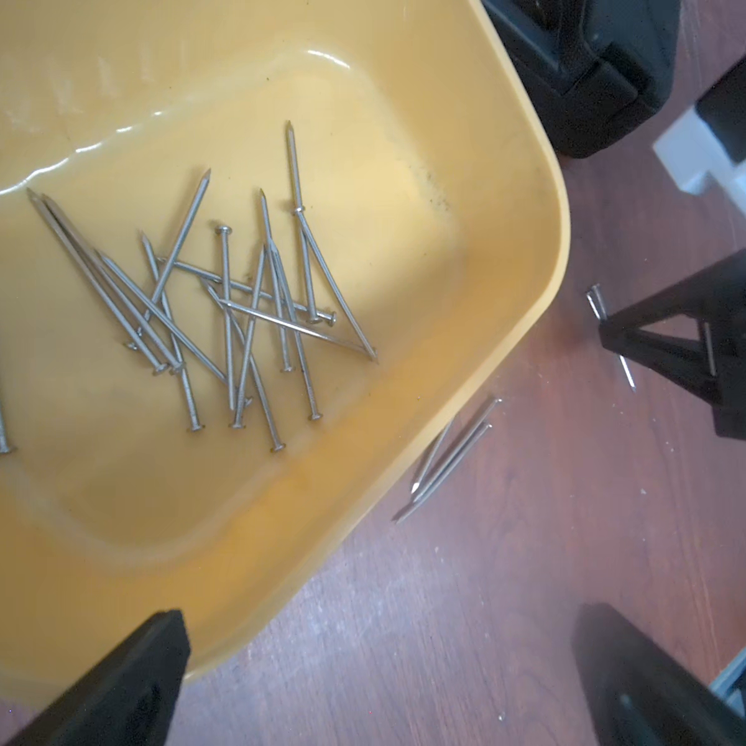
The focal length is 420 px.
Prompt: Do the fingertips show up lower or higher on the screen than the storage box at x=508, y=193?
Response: Lower

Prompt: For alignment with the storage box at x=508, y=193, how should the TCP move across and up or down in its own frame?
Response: Right: 5.8 cm / up: 7.4 cm

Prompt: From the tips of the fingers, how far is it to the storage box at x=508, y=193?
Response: 17.8 cm

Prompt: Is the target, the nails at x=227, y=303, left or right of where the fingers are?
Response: Left

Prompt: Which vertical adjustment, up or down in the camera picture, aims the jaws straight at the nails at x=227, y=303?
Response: Up

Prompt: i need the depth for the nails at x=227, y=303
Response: 17.2 cm

